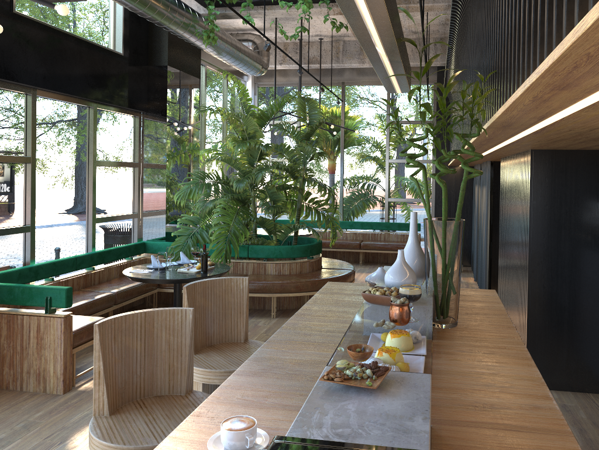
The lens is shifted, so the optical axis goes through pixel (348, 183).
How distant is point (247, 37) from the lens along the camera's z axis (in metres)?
9.42

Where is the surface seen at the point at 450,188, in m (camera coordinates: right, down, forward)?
(2.06, 0.10, 10.52)

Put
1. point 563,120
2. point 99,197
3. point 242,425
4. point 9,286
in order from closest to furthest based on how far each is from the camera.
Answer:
point 242,425 → point 563,120 → point 9,286 → point 99,197

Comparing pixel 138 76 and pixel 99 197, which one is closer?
pixel 99 197

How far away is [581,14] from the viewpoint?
3.46ft

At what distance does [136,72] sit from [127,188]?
1.57 m

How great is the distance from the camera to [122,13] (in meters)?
6.60

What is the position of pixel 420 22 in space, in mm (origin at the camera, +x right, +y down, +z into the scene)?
(1222, -2764, 8941)

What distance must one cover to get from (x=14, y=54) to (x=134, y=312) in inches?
149

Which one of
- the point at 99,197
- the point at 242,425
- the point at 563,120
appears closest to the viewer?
the point at 242,425

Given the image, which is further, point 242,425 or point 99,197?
point 99,197

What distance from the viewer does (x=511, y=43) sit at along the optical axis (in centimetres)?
205

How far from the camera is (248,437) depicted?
4.33 ft

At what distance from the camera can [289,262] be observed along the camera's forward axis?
691 centimetres

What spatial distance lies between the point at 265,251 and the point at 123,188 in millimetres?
2093

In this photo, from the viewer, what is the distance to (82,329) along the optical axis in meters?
4.37

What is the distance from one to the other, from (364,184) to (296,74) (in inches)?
110

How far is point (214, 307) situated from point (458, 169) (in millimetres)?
7925

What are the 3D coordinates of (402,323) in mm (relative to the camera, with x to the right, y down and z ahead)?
(205, 531, 1975)

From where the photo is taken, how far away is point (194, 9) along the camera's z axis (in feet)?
23.4

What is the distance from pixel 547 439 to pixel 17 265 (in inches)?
213

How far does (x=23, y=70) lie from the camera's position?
199 inches

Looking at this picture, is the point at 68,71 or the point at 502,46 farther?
the point at 68,71
